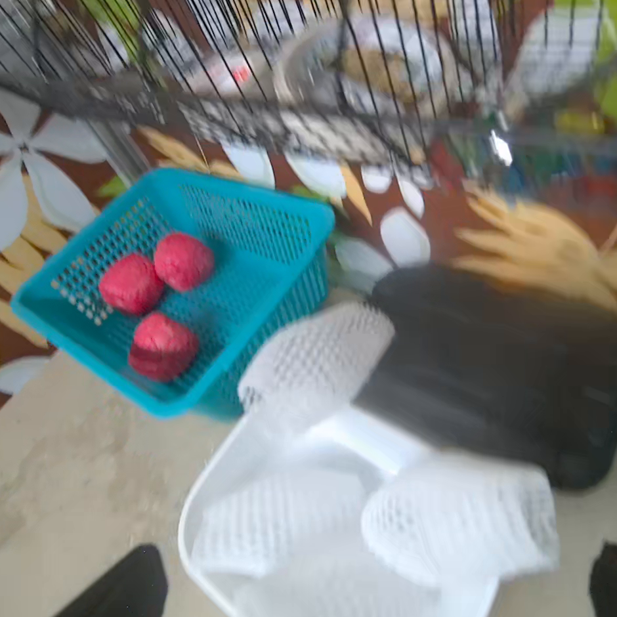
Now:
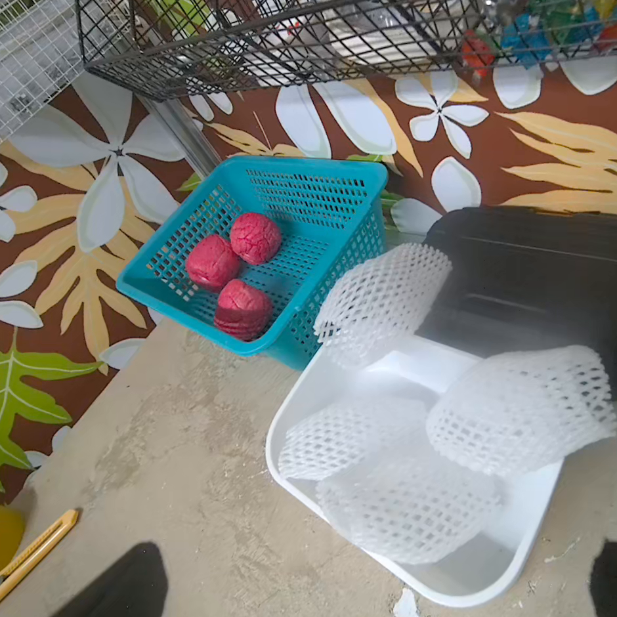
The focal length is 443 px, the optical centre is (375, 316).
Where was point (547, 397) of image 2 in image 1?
[490, 515]
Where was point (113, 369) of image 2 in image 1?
[3, 395]
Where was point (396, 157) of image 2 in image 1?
[345, 200]
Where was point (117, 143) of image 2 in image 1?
[22, 137]
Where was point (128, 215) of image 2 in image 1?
[32, 220]
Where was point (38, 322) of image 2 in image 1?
out of view
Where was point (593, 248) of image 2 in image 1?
[538, 332]
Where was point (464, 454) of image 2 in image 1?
[399, 563]
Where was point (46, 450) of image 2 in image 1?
out of view
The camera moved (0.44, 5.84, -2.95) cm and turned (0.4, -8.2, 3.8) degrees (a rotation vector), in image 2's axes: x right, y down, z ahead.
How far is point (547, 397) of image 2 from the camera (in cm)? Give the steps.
Match in image 1: (490, 515)
Lens distortion: small, but non-square pixels can throw off triangulation
Estimated depth ≈ 26.1 cm
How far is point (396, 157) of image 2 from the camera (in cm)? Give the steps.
Match in image 1: (345, 200)
Lens distortion: small, but non-square pixels can throw off triangulation
Estimated depth ≈ 52.7 cm
